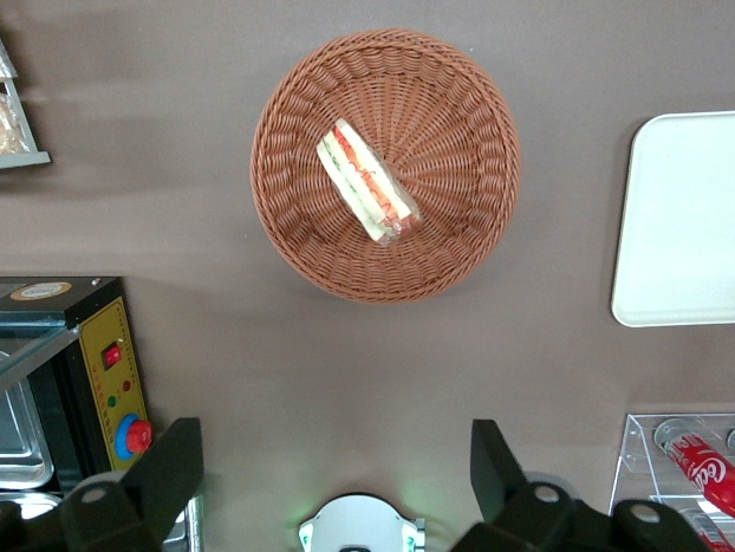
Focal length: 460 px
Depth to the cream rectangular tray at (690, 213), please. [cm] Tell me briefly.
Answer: 55.4 centimeters.
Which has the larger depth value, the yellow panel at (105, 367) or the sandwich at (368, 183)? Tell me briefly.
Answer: I'd go with the yellow panel.
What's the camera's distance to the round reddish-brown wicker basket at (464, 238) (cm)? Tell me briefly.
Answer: Somewhere near 54.2 centimeters.
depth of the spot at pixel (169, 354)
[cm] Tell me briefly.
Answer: I'd estimate 64.3 centimeters.
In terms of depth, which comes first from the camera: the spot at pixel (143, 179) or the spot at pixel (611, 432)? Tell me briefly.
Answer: The spot at pixel (143, 179) is closer.
